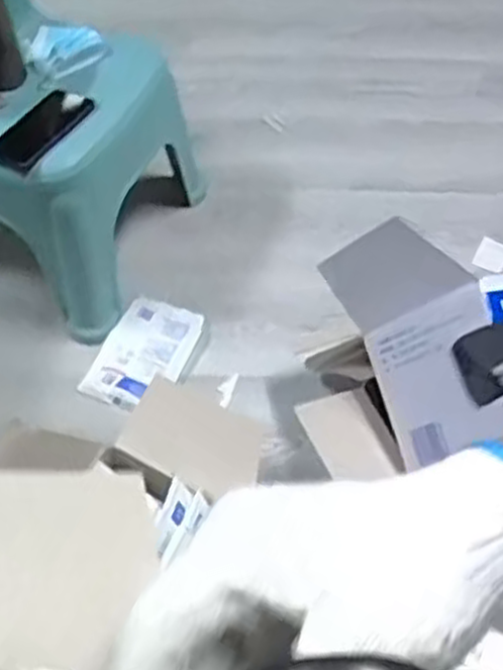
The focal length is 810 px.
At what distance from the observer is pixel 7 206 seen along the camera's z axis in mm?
1114

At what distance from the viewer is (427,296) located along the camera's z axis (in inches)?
35.05

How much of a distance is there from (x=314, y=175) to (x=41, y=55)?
0.641 m

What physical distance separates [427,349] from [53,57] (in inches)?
27.93

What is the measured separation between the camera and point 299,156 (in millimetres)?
1595

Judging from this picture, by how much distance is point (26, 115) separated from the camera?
117.4 cm

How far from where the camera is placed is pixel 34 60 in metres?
1.173

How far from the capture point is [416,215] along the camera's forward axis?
1.557 m

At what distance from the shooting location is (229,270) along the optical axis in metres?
1.464

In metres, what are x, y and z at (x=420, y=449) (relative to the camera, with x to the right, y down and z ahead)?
(0.188, 0.125, 0.928)

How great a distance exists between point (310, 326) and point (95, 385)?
1.161ft

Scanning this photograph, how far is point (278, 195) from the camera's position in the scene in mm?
1451

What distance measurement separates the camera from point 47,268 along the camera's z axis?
46.77 inches

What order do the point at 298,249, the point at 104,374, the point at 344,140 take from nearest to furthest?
the point at 104,374, the point at 298,249, the point at 344,140

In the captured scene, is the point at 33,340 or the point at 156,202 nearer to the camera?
the point at 33,340

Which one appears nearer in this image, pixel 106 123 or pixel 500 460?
pixel 500 460

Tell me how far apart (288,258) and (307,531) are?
1168mm

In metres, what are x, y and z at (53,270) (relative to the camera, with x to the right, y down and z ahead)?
(-0.291, -0.095, 1.170)

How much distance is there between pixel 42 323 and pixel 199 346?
27.1cm

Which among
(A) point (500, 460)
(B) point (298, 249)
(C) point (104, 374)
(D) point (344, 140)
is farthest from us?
(D) point (344, 140)

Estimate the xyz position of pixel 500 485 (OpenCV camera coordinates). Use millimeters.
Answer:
(85, 51, 287)

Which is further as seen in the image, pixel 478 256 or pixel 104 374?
pixel 478 256

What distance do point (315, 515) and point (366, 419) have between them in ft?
2.435
